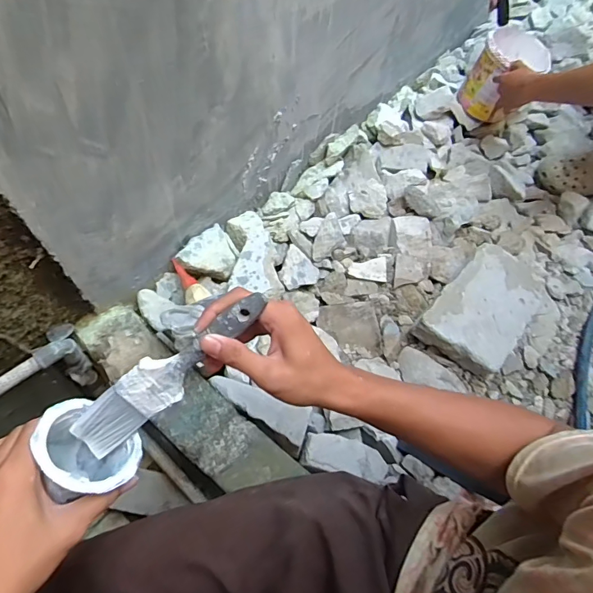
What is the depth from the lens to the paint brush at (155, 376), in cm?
39.8
